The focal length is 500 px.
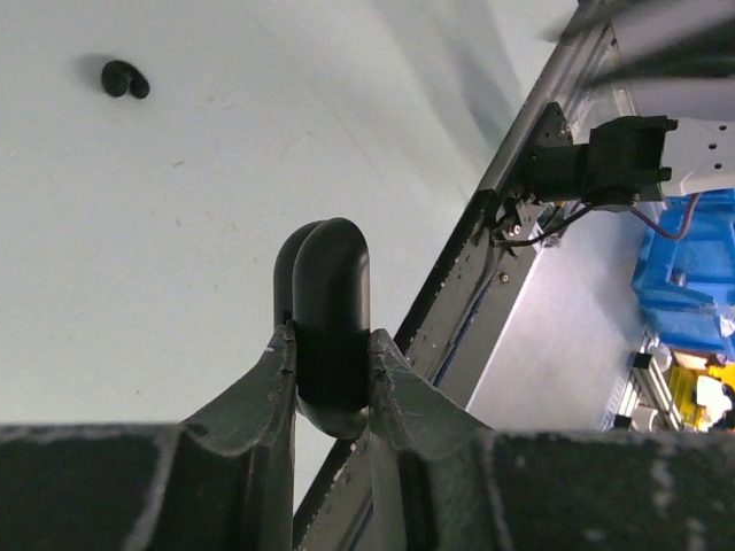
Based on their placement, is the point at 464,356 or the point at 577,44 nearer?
the point at 464,356

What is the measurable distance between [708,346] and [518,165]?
56.1 centimetres

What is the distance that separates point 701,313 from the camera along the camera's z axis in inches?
30.96

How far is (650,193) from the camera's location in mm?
476

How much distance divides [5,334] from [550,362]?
60.5 cm

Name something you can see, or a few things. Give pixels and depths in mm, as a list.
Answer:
- black case [327, 288]: 136 mm

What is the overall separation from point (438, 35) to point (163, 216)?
12.71 inches

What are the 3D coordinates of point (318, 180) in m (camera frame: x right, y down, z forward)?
(-0.039, -0.075, 0.391)

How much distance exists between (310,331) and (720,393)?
3.813m

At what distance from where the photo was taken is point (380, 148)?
434mm

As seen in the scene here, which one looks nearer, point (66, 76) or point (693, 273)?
point (66, 76)

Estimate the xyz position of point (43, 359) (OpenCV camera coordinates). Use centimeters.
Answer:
(-18.2, 4.7, 26.7)

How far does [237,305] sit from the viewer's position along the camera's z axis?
1.144 ft

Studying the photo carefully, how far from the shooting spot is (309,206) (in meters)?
0.386

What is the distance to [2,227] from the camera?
0.823ft

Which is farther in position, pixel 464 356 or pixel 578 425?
pixel 578 425

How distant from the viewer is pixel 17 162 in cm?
25.3

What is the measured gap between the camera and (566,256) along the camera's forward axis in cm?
67.7
